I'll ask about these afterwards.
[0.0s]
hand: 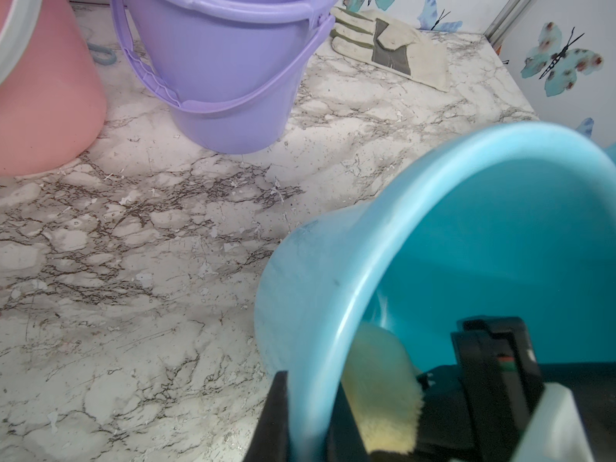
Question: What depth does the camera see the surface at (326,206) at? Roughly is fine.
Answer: 34 cm

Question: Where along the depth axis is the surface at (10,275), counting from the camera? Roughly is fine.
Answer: 23 cm

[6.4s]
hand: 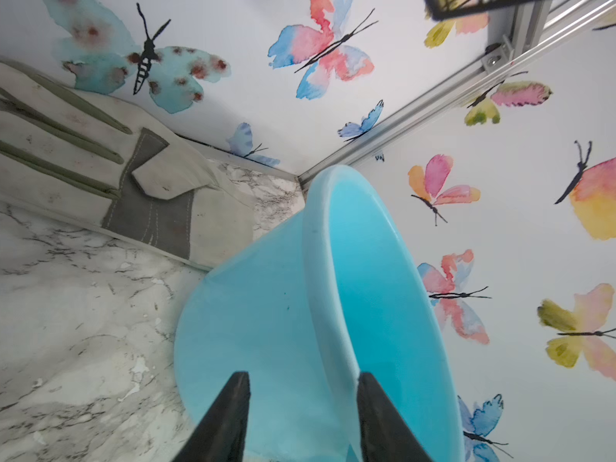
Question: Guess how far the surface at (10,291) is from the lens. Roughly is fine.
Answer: 16 cm

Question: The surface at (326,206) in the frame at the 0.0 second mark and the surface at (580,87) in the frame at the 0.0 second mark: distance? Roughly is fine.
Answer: 61 cm

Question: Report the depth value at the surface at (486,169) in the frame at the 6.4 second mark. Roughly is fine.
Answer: 43 cm

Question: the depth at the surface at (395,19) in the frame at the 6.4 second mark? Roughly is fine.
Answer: 30 cm

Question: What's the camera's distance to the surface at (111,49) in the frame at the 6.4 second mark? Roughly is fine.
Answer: 22 cm

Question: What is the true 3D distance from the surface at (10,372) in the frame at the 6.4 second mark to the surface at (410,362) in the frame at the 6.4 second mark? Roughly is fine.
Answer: 30 cm

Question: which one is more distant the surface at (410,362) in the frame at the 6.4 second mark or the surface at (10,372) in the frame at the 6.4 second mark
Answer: the surface at (410,362) in the frame at the 6.4 second mark

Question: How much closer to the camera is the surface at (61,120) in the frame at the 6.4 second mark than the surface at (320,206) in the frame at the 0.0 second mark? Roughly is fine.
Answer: 14 cm

